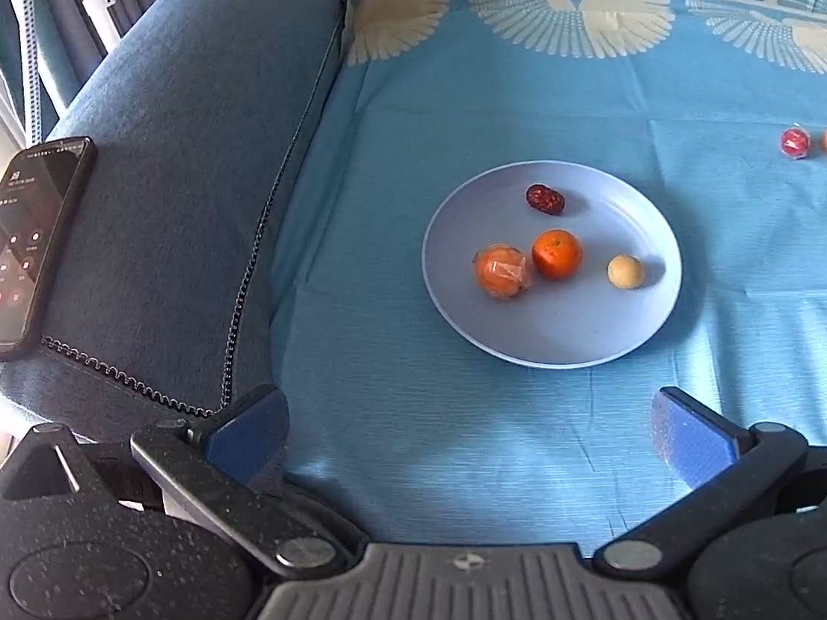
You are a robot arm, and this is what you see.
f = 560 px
Please compute the straight-line distance between the wrinkled dark red date at (540, 197) and the phone at (13, 265). A rough figure will do.
Close to 384mm.
Can you estimate how wide the orange at (557, 251) actually is? A rough figure will do.
About 36mm.
